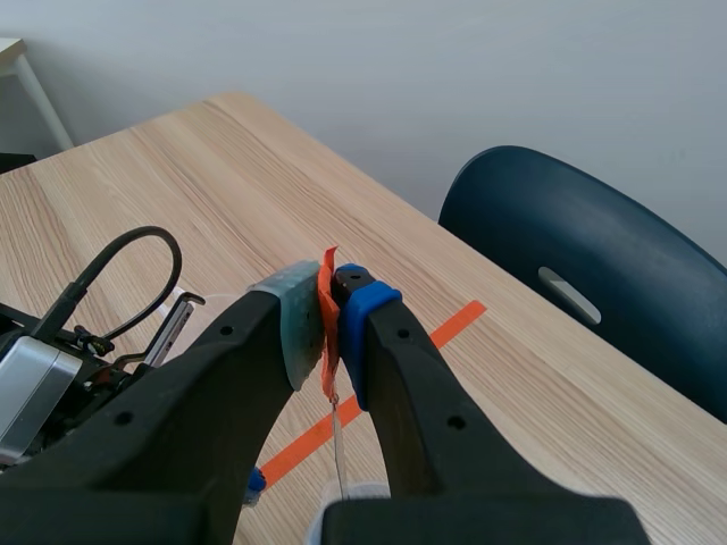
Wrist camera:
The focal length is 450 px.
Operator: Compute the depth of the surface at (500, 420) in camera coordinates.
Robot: 17 inches.
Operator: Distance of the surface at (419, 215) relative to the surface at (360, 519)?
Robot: 24 inches.
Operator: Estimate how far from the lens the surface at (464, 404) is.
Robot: 3 inches.
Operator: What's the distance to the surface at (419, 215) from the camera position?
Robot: 25 inches.
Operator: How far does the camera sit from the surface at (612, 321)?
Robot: 22 inches.
